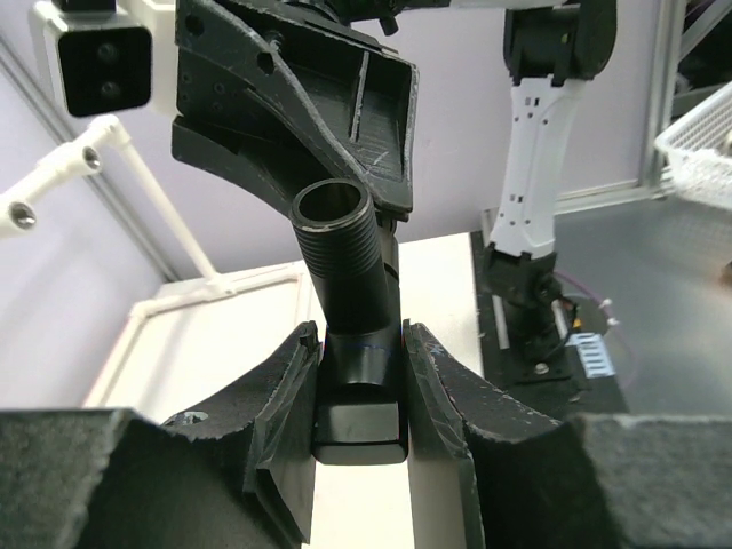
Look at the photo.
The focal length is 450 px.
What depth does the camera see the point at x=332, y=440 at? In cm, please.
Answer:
11.6 cm
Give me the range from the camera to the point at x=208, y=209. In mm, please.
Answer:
899 mm
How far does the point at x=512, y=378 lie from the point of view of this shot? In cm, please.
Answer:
57.3 cm
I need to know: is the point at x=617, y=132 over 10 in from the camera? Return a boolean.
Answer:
true
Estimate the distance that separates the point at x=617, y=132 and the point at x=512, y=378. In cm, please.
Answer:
45.9 cm
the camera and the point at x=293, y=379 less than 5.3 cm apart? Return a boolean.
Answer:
false
